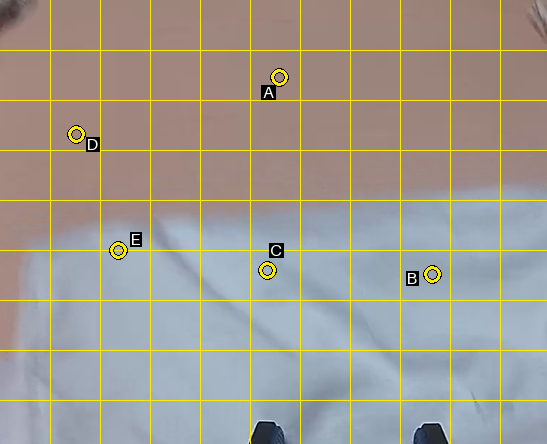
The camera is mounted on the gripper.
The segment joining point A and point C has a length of 150 millimeters.
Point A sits 276 millimeters from the camera.
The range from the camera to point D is 243 millimeters.
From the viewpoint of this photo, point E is 187 millimeters away.
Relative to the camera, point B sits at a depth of 176 millimeters.
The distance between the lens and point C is 176 millimeters.
